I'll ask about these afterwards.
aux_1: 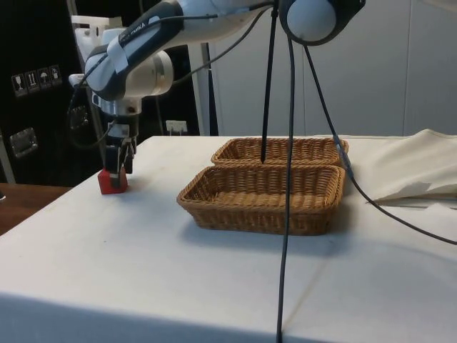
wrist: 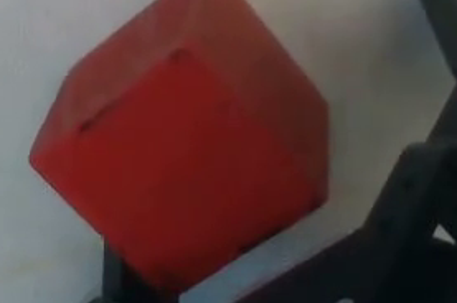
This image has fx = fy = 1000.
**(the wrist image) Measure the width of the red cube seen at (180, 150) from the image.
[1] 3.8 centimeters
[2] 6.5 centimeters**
[2]

